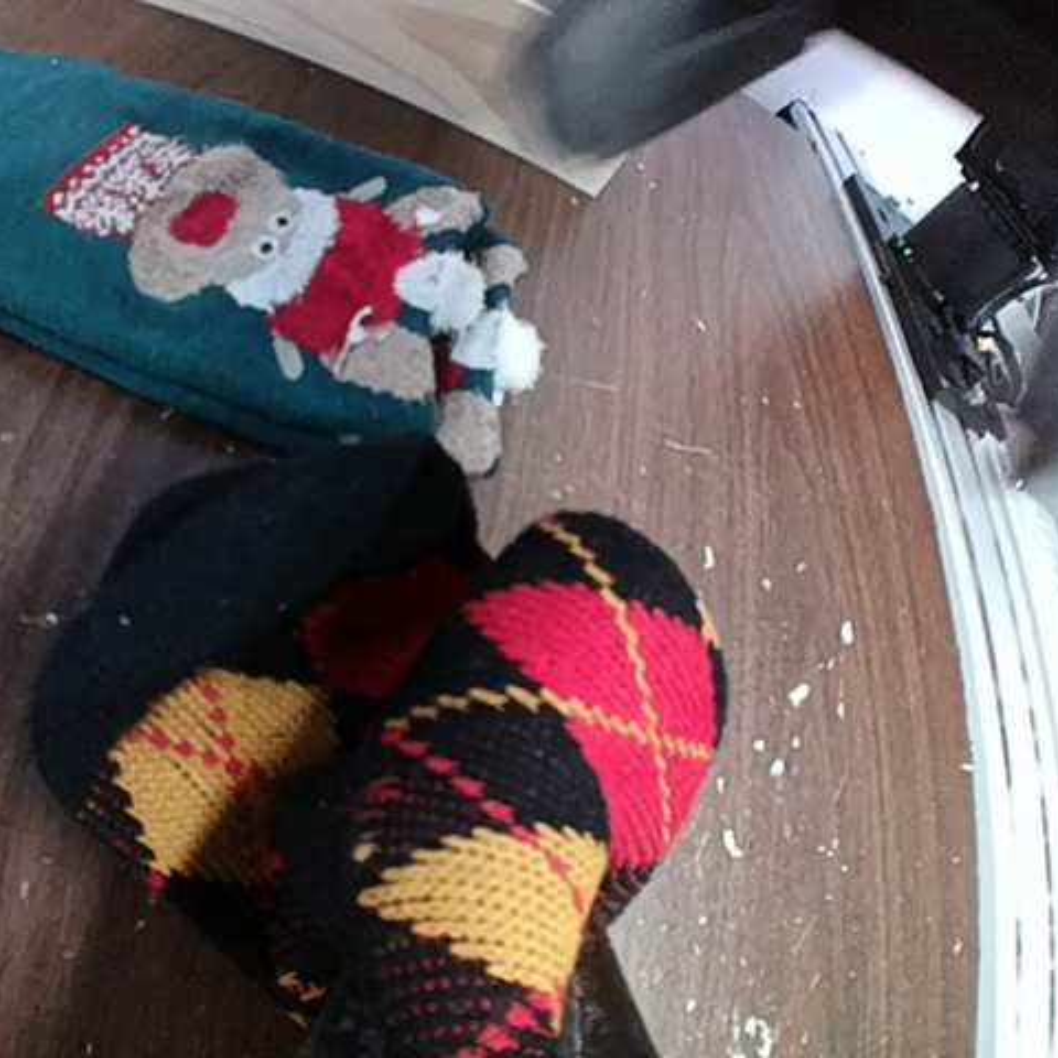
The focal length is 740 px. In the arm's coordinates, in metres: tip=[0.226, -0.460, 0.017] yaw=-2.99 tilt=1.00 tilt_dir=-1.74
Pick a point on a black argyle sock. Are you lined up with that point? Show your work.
Black argyle sock: pixel (452, 772)
Going straight down, the gripper lands at: (479, 928)
Gap right in the image ≈ -0.016 m
Gap up in the image ≈ 0.018 m
Image right, in the arm's axes = (cos(yaw), sin(yaw)) = (cos(-2.99), sin(-2.99)) = (-0.989, -0.151)
Image up, in the arm's axes = (-sin(yaw), cos(yaw)) = (0.151, -0.989)
Move = gap right × image right + gap up × image up = -0.016 × (-0.989, -0.151) + 0.018 × (0.151, -0.989) = (0.019, -0.015) m
New position = tip + move = (0.226, -0.460) + (0.019, -0.015) = (0.245, -0.475) m
Length of the move = √(0.019² + (-0.015)²) = 0.024 m
Lined up (within 0.02 m)? 0.024 ≥ 0.02, so no
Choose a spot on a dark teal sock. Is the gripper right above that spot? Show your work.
Dark teal sock: pixel (14, 245)
Going straight down, the gripper lands at: (479, 928)
Gap right in the image ≈ -0.095 m
Gap up in the image ≈ 0.107 m
Image right, in the arm's axes = (cos(yaw), sin(yaw)) = (cos(-2.99), sin(-2.99)) = (-0.989, -0.151)
Image up, in the arm's axes = (-sin(yaw), cos(yaw)) = (0.151, -0.989)
Move = gap right × image right + gap up × image up = -0.095 × (-0.989, -0.151) + 0.107 × (0.151, -0.989) = (0.110, -0.091) m
New position = tip + move = (0.226, -0.460) + (0.110, -0.091) = (0.336, -0.551) m
Length of the move = √(0.110² + (-0.091)²) = 0.143 m
Lined up (within 0.02 m)? 0.143 ≥ 0.02, so no
